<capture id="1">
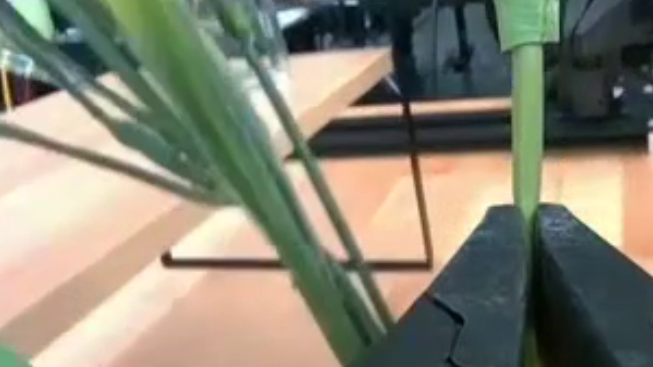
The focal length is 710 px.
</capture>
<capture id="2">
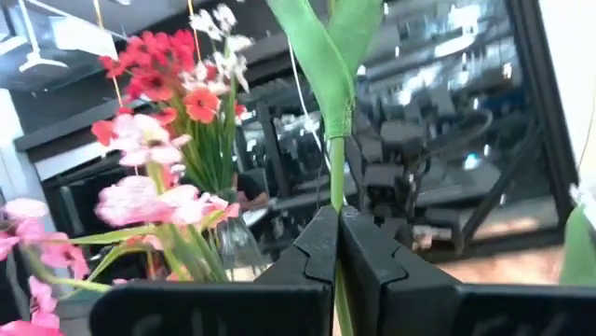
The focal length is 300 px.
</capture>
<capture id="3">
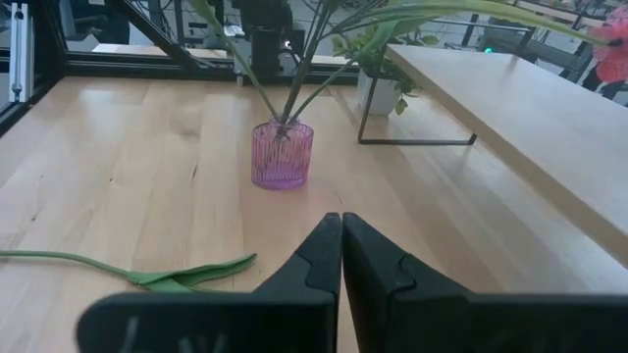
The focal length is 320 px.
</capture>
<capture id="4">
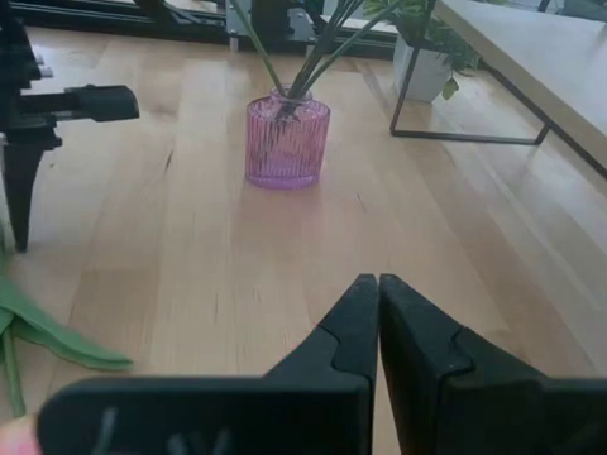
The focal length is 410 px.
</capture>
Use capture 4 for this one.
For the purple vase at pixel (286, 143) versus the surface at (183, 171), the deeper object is the surface at (183, 171).
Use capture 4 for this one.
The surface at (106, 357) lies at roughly 23.0 centimeters from the camera.
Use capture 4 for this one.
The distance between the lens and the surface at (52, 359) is 22.8 centimeters.
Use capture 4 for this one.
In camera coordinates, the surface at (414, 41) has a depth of 46.7 centimeters.
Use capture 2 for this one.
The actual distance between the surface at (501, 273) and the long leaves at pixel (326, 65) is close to 60.6 centimeters.
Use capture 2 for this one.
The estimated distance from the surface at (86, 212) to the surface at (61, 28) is 214.5 centimeters.
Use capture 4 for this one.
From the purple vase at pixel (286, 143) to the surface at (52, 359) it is 19.3 centimeters.
